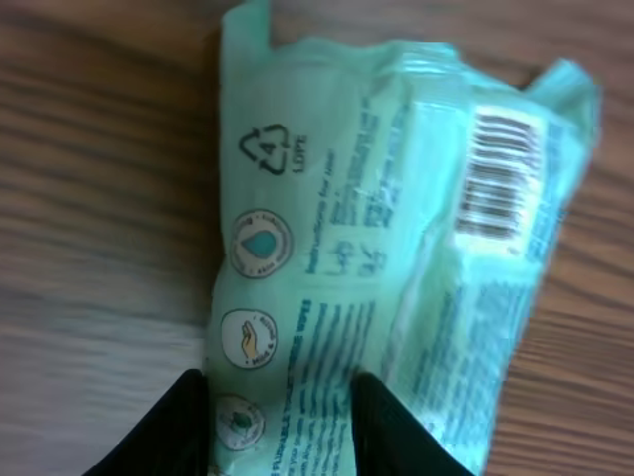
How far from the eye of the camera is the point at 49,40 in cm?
8.4

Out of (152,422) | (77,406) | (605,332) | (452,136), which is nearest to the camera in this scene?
(152,422)

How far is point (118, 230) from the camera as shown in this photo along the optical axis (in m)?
0.098

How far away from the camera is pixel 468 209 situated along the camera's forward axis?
9.6 cm

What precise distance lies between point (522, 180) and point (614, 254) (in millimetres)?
50

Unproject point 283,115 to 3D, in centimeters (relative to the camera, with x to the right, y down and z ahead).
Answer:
(-0.6, -2.2, 7.6)

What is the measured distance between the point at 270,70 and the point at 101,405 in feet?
0.316

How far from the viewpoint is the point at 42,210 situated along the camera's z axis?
94 mm

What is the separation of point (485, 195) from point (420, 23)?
41mm

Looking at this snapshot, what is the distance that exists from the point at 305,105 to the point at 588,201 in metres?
0.089

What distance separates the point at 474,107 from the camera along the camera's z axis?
3.65 inches

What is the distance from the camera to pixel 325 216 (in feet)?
0.261

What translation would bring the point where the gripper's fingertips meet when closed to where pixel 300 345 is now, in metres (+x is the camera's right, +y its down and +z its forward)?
(0.002, -0.014, -0.013)

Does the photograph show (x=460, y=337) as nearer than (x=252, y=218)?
No

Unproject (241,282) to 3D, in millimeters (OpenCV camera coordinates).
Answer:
(-14, 8, 80)

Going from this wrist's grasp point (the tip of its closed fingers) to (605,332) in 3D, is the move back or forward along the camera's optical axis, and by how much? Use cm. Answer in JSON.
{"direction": "forward", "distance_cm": 4.1}

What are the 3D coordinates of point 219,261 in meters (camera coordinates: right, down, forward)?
(-0.024, 0.006, 0.106)

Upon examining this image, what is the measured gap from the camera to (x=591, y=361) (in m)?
0.138

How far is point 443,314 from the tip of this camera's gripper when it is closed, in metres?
0.038

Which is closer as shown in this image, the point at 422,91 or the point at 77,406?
the point at 422,91

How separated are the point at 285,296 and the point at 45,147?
0.205 ft

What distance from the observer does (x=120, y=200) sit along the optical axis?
0.096 metres

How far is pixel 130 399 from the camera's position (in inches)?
4.43

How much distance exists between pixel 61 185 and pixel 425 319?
0.087m

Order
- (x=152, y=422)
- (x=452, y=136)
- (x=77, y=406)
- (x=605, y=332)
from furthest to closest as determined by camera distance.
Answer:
(x=605, y=332)
(x=77, y=406)
(x=452, y=136)
(x=152, y=422)

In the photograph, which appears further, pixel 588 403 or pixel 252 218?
pixel 588 403

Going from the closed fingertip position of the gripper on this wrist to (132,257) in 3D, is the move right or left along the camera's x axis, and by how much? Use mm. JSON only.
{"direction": "left", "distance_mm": 39}
